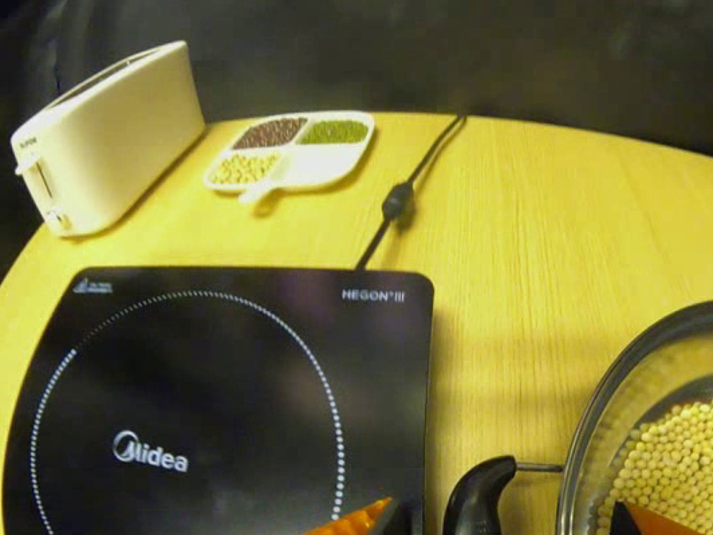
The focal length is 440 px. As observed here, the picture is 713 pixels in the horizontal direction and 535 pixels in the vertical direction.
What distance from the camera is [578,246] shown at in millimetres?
293

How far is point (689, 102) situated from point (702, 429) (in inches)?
16.24

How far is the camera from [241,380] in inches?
7.59

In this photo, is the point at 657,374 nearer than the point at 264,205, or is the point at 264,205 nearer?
the point at 657,374

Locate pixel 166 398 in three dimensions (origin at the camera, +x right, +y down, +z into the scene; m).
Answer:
(-0.100, 0.065, 0.193)

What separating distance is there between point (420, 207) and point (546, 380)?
189 mm

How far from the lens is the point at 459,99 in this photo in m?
0.455

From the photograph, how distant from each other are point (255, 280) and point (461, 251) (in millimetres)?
147

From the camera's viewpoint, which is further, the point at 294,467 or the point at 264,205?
the point at 264,205

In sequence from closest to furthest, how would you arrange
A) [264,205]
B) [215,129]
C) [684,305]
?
[684,305]
[264,205]
[215,129]

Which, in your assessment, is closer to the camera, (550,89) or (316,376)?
(316,376)

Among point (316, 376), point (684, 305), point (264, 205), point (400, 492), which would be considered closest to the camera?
point (400, 492)

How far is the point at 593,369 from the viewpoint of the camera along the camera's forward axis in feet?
0.706

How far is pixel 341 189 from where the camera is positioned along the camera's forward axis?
1.233ft

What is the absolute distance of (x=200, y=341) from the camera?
214 millimetres

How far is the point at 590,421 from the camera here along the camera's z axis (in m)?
0.135

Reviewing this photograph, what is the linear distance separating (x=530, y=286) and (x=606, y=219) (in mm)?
118

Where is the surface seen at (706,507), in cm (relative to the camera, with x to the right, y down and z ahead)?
(16.9, 13.8, 13.0)

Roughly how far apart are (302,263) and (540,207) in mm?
197

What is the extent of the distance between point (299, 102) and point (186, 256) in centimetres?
28.2

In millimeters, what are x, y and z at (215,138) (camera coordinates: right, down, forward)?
(-190, -184, 505)

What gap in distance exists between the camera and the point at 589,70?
0.373 m

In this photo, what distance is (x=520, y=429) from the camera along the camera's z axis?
0.648 ft
